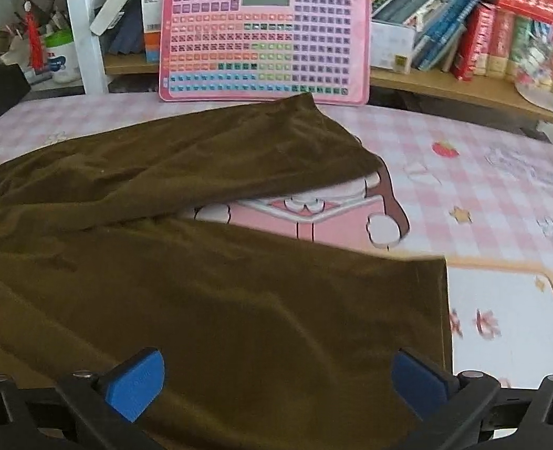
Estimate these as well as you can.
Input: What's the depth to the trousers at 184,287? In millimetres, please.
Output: approx. 283 mm
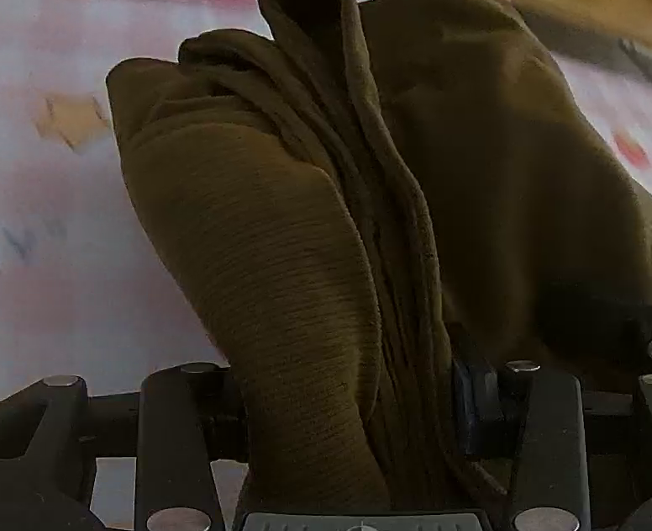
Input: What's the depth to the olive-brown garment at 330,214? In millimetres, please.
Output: approx. 116 mm
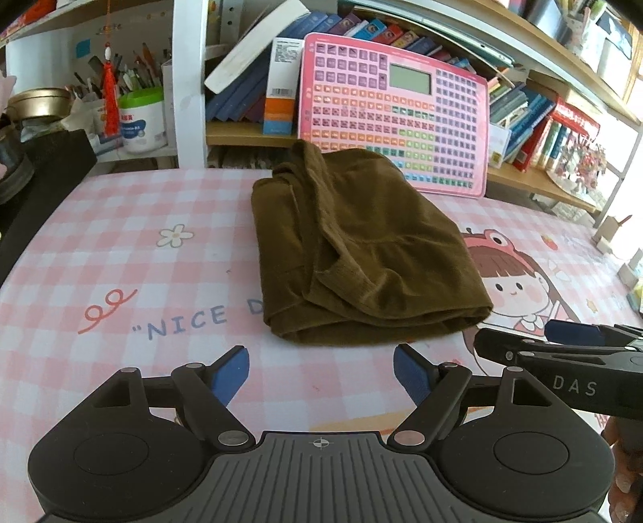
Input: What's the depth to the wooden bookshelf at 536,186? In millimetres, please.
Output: approx. 479 mm
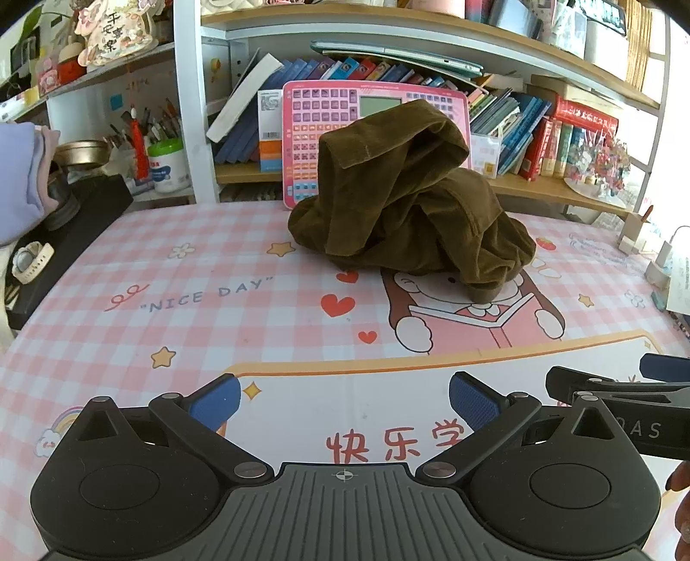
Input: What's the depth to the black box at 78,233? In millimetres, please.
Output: approx. 379 mm
